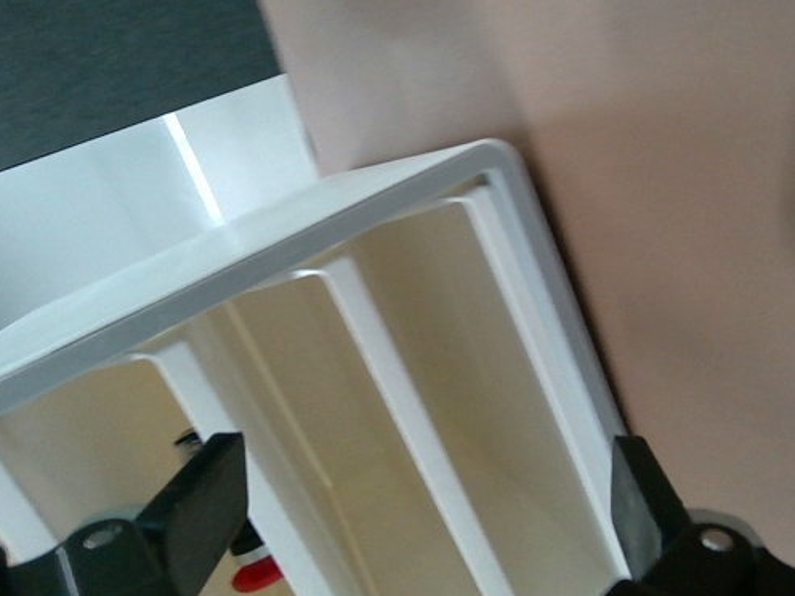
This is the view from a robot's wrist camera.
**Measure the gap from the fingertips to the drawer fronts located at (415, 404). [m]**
around 0.091 m

